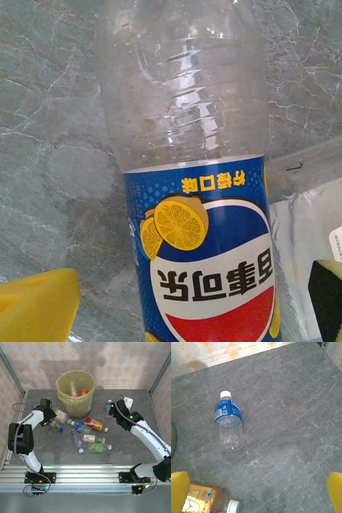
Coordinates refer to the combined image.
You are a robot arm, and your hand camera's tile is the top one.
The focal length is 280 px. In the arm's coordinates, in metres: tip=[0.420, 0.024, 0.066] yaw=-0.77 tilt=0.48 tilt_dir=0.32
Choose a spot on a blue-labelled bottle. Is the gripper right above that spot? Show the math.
Blue-labelled bottle: pixel (204, 235)
Spot straight below the gripper: (193, 275)
Gap right in the picture ≈ 0.002 m
Gap up in the picture ≈ 0.015 m
Picture right, in the arm's axes = (cos(yaw), sin(yaw)) = (cos(-0.77), sin(-0.77)) = (0.718, -0.696)
Picture up, in the arm's axes = (-sin(yaw), cos(yaw)) = (0.696, 0.718)
Move = gap right × picture right + gap up × picture up = 0.002 × (0.718, -0.696) + 0.015 × (0.696, 0.718) = (0.012, 0.009) m
Target = tip + move = (0.420, 0.024) + (0.012, 0.009) = (0.432, 0.033) m
Length of the move = √(0.012² + 0.009²) = 0.015 m
Lined up (within 0.02 m)? 0.015 < 0.02, so yes
